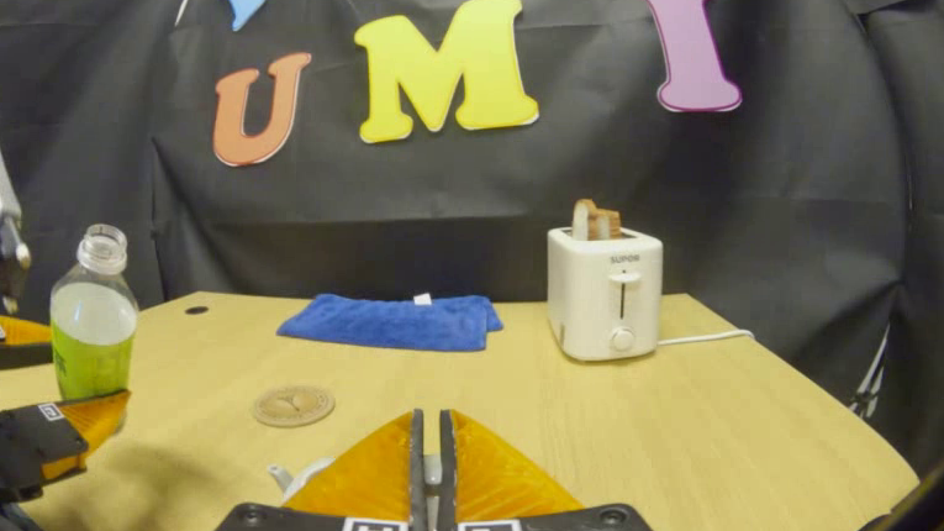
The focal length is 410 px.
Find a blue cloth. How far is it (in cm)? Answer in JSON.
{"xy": [391, 322], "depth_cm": 66.4}
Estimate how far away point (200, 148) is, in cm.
102.8
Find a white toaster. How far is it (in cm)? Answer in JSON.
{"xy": [606, 290], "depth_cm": 44.4}
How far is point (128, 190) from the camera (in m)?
1.06
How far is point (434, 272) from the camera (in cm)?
80.9
